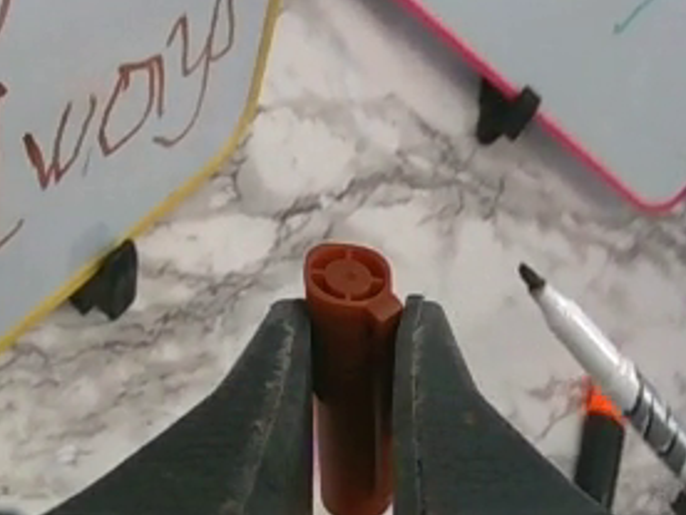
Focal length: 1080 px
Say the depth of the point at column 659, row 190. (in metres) I'd estimate 0.652 m.
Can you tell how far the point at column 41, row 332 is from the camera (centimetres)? 38.4 cm or so.
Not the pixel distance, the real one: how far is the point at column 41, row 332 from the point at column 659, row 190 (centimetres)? About 40.8 cm, straight-line.
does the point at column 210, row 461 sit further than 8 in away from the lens No
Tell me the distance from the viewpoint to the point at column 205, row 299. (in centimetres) About 43.8 cm.
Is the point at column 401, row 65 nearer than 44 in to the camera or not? Yes
